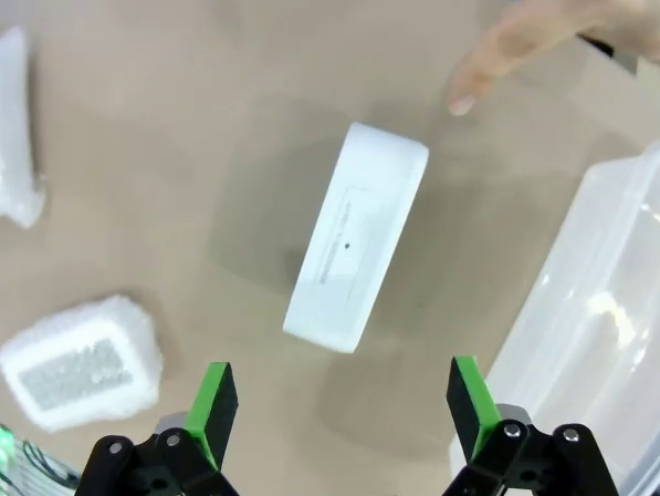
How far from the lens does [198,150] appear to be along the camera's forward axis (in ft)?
0.94

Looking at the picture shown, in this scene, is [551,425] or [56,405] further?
[551,425]

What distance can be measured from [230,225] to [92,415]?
0.649 feet

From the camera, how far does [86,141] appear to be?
0.931 feet

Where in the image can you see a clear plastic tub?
(601, 302)

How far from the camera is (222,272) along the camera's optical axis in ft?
1.00

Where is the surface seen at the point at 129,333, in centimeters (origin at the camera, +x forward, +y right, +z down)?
(26.8, -14.7, 6.2)

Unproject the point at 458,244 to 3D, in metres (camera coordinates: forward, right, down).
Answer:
(0.297, 0.097, -0.003)

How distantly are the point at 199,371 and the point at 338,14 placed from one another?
307mm

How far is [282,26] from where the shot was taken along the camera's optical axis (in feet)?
0.87

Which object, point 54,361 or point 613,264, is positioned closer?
point 613,264

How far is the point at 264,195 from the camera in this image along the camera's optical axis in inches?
11.49

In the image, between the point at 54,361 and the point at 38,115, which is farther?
the point at 38,115

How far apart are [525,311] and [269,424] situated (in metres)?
0.24

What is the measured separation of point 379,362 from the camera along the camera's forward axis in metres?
0.32

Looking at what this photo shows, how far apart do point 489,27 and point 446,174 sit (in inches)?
4.88

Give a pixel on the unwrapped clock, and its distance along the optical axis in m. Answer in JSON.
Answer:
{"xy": [357, 236], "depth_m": 0.224}

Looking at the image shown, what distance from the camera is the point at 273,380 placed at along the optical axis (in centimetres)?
32.4

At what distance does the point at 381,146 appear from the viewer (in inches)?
8.48
